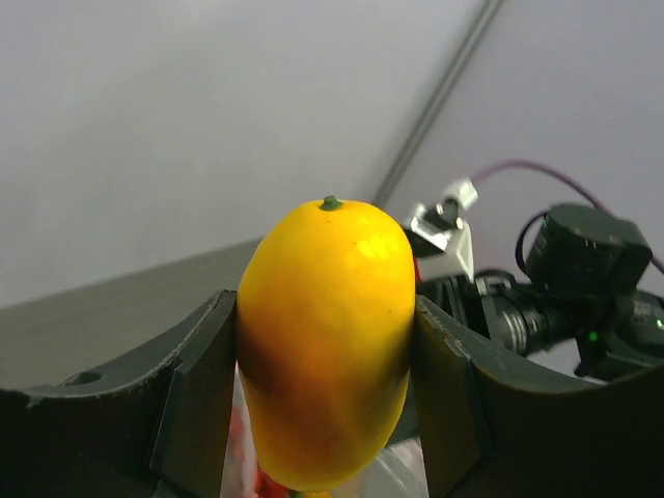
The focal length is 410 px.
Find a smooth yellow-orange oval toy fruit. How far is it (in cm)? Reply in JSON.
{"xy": [327, 342], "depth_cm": 10.9}
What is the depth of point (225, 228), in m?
0.756
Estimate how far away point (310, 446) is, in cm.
12.1
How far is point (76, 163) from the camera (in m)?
0.473
